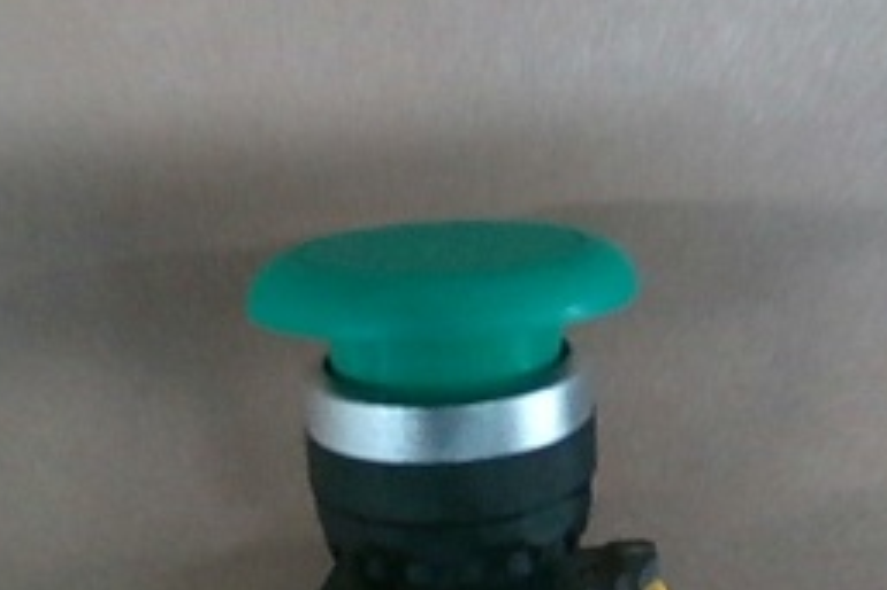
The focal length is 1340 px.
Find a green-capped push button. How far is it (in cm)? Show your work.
Pixel: (433, 312)
Opposite edges: (250, 313), (598, 313)
Apparent size = 598 - 250 = 348 px
Real size: about 3.4 cm
Depth = focal length * real size / apparent size = 1340 * 3.4 / 348 = 13.1 cm
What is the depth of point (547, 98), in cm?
16.9
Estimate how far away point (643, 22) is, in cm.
16.9
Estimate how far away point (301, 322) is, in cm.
12.9
